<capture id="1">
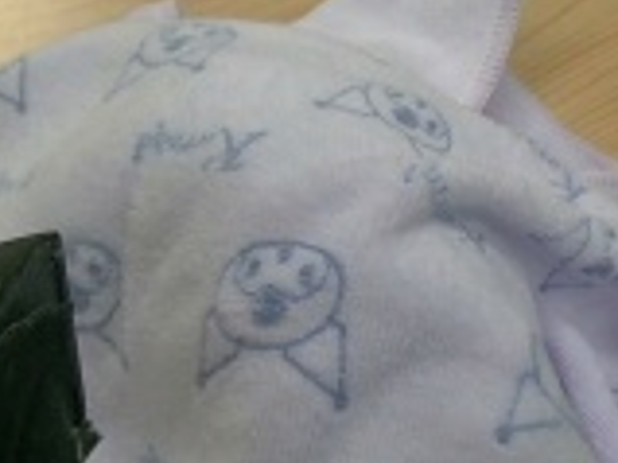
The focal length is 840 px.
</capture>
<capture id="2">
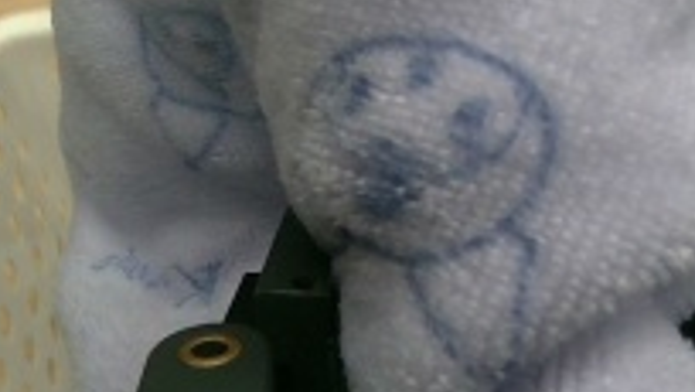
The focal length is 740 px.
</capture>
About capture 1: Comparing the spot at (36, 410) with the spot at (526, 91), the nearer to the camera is the spot at (36, 410).
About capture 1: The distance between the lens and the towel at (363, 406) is 12 cm.
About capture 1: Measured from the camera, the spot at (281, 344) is 13 cm away.
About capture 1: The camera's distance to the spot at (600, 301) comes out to 17 cm.
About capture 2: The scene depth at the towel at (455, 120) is 7 cm.
